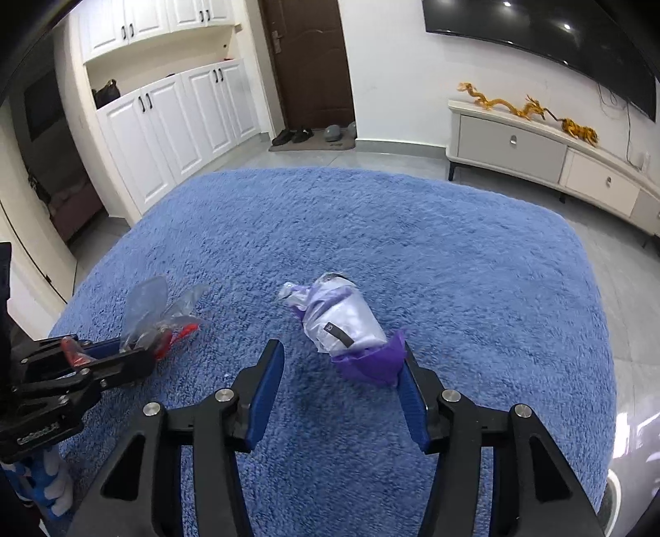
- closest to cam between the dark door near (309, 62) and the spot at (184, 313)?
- The spot at (184, 313)
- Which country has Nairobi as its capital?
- Kenya
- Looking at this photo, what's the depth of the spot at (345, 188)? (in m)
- 0.250 meters
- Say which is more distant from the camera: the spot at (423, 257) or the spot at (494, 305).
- The spot at (423, 257)
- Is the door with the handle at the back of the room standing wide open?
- No, it's closed.
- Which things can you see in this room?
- There are black grippers, crumpled plastic packaging, a fluffy blue surface, white cabinets, a brown door, shoes, a wall-mounted TV and a low console with golden dragon-like ornaments.
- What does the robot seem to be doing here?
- It seems to be picking up crumpled plastic packaging from a fluffy surface.
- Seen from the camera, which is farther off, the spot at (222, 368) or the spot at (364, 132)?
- The spot at (364, 132)
